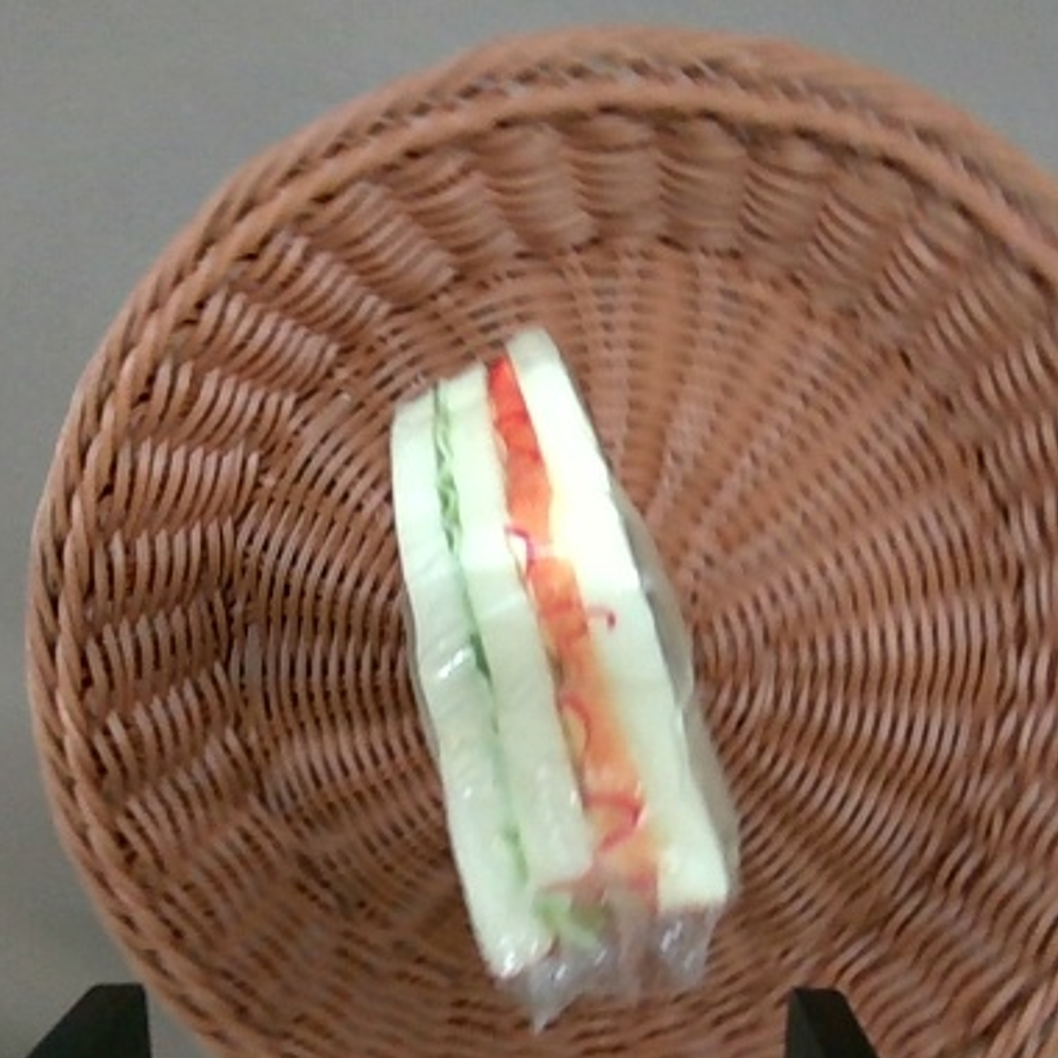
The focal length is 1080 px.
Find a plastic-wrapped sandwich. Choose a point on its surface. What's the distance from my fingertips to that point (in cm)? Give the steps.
Where the fingertips would meet: pixel (475, 1006), depth ~ 16.3 cm
Plastic-wrapped sandwich: pixel (588, 811), depth ~ 19.5 cm
Forward = object depth - fingertip depth = 19.5 - 16.3 = 3.2 cm
Right of the fingertips ~ 1.8 cm
Down from the fingertips ~ -2.5 cm
Total distance = sqrt(forward**2 + right**2 + down**2) = sqrt(3.2**2 + 1.8**2 + (-2.5)**2) = 4.4 cm
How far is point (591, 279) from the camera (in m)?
0.279
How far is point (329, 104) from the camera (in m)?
0.286
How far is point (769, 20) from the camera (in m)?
0.280
